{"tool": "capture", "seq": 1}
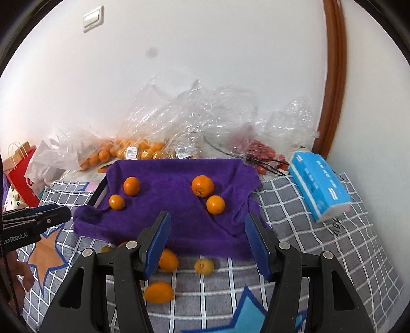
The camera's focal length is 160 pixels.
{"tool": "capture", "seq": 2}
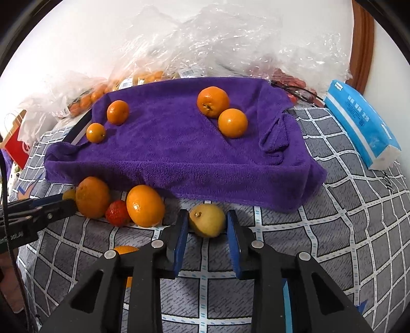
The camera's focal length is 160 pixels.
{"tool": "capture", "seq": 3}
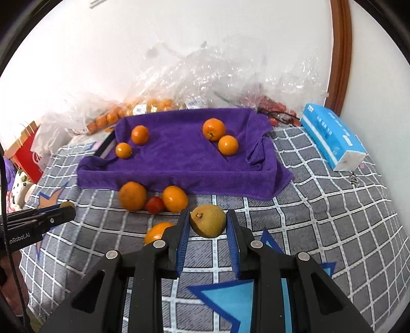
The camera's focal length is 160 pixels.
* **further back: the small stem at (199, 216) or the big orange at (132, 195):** The big orange
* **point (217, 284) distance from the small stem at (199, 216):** 0.092 m
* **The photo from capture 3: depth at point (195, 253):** 0.163 m
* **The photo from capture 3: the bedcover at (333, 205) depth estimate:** 0.173 m
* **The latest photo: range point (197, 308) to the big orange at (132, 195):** 0.158 m
